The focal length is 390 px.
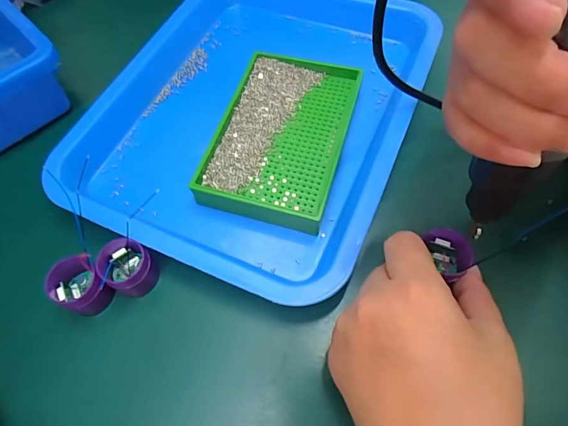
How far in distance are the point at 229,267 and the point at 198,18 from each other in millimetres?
257

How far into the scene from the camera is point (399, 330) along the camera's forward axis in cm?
16.9

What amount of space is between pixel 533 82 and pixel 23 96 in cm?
31.8

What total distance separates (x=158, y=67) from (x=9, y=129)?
0.417 ft

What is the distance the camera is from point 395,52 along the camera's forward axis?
347 millimetres

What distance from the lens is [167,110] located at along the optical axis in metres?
0.32

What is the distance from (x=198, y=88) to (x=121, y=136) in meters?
0.08

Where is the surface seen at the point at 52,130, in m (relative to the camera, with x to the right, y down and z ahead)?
(-0.195, -0.069, 0.318)

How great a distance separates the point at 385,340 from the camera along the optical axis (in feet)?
0.56

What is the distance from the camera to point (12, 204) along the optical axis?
0.29 m

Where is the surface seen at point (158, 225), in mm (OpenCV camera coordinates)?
(-88, 9, 269)

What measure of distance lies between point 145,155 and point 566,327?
0.30 metres

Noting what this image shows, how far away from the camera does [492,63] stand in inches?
5.10

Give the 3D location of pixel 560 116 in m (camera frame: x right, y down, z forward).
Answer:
(0.090, -0.032, 0.131)

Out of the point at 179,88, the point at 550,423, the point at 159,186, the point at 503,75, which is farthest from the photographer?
the point at 179,88

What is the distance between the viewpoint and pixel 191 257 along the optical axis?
0.759 ft

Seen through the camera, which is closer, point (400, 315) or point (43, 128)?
point (400, 315)

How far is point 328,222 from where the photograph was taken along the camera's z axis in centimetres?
26.6

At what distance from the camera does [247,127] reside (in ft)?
0.94

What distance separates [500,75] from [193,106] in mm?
249

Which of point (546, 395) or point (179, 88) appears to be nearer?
point (546, 395)

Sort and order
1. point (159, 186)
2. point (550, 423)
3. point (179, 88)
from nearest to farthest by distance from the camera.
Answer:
point (550, 423) < point (159, 186) < point (179, 88)

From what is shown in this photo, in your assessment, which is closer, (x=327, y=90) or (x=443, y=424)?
(x=443, y=424)
